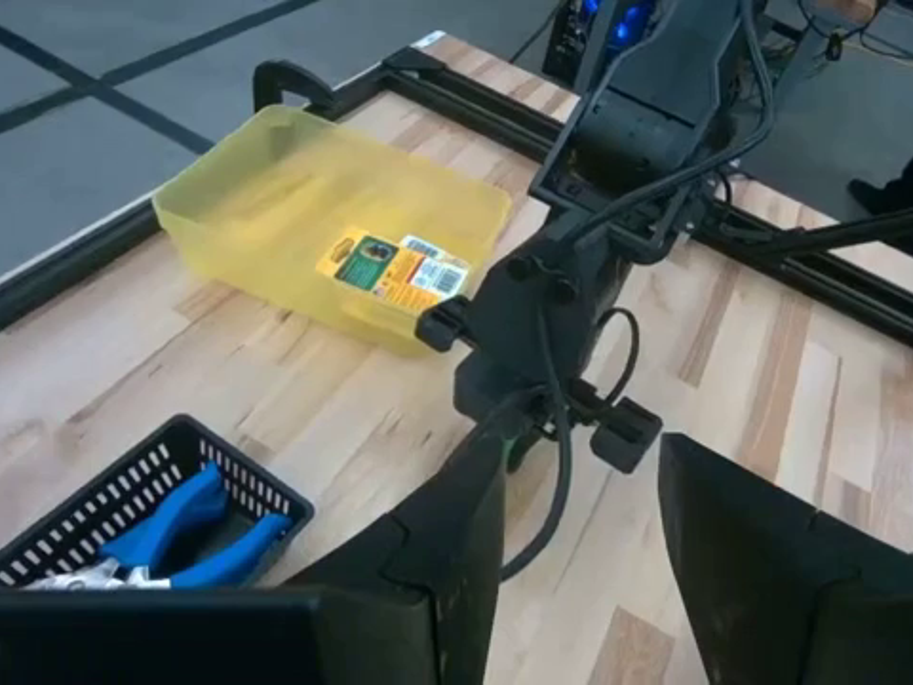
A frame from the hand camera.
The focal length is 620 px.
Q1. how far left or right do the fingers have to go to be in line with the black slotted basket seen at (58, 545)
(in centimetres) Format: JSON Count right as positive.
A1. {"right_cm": -27.7}

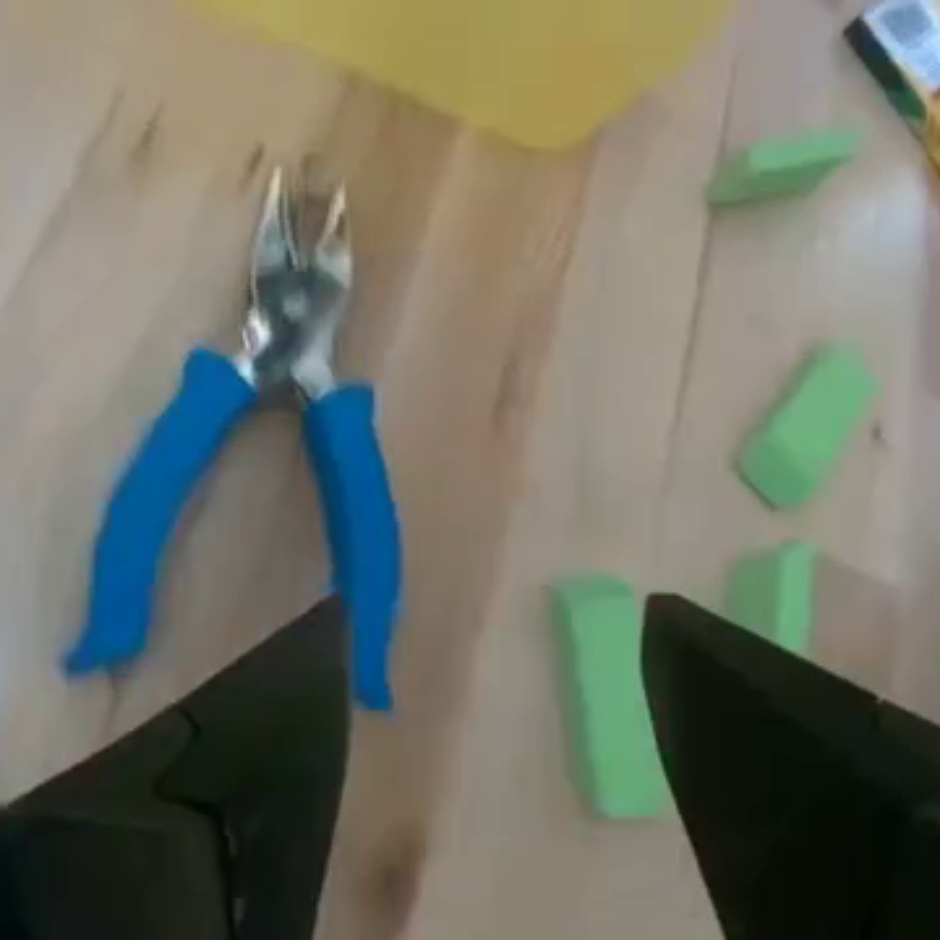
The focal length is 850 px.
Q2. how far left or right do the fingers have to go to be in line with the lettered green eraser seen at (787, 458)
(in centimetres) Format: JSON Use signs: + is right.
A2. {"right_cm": 9.5}

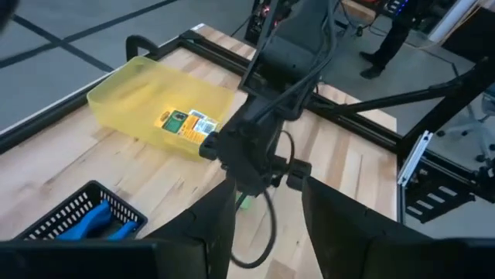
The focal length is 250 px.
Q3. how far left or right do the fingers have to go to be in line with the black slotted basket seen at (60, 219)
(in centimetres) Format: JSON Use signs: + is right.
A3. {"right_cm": -27.9}

